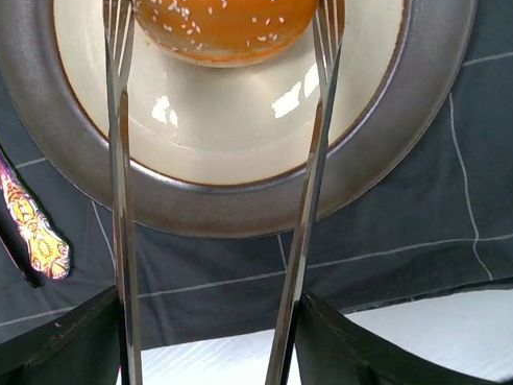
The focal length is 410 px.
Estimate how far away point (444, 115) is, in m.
0.200
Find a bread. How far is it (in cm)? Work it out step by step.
Position in the image: (223, 24)
Edges: (145, 30), (304, 30)
Span in pixels = 304 - 145 = 159 px
Real span ≈ 6.6 cm
Distance = focal length * real span / span in pixels = 410 * 6.6 / 159 = 17.0 cm
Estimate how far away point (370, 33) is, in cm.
18.9
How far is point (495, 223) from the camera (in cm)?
20.4
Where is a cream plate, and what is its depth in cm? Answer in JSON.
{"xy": [416, 128], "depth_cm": 18.2}
